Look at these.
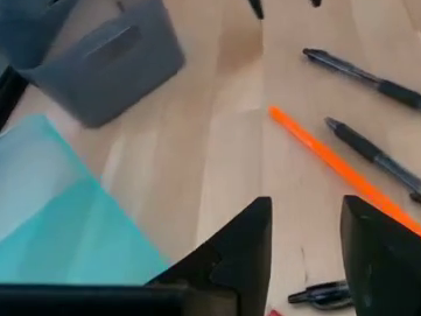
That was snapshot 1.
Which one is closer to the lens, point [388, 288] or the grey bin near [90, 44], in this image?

point [388, 288]

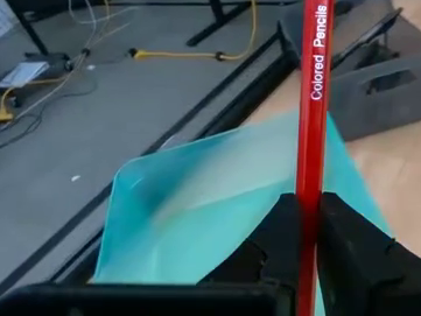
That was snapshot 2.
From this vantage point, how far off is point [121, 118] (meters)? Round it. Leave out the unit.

2.46

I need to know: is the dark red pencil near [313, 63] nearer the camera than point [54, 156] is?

yes

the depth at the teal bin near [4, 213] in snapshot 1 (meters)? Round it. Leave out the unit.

0.34

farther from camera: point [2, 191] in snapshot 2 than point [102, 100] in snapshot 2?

no

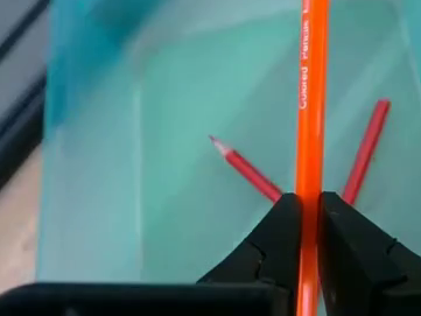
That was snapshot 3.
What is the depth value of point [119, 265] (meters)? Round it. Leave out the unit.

0.22

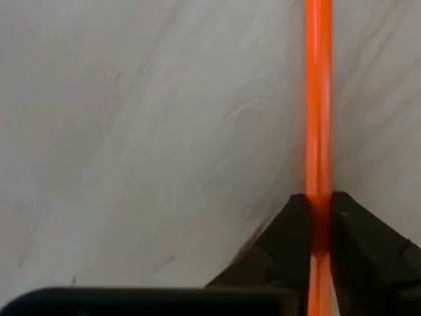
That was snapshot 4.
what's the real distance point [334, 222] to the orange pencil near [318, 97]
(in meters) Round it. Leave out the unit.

0.03

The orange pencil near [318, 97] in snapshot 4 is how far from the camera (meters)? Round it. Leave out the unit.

0.09

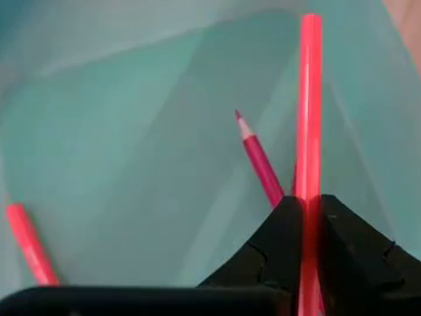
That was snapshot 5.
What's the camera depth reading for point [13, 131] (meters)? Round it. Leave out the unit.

0.21

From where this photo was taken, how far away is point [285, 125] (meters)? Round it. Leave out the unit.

0.19

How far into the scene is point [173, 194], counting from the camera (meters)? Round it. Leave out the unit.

0.19

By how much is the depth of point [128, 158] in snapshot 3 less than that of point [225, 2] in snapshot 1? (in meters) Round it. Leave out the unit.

0.21

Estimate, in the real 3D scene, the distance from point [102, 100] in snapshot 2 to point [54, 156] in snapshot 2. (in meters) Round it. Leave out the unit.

0.57

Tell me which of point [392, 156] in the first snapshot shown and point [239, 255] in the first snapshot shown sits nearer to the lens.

point [239, 255] in the first snapshot shown

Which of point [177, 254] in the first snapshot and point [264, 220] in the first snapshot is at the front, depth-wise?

point [264, 220] in the first snapshot

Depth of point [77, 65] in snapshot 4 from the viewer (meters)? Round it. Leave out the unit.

0.10

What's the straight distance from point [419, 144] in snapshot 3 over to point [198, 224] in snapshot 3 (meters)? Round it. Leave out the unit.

0.13

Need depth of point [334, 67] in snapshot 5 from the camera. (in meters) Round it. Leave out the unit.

0.19

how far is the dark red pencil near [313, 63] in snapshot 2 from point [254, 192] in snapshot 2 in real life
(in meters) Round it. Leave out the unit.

0.28

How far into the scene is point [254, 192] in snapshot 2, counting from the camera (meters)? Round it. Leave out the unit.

0.36

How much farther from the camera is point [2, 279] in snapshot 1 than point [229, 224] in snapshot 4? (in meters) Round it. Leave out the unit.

0.21

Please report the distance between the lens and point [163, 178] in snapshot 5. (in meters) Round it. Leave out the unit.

0.19

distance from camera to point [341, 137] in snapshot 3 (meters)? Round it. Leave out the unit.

0.20

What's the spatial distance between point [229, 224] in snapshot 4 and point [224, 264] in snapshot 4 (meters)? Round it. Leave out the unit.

0.01

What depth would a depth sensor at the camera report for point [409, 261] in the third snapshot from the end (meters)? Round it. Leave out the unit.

0.06

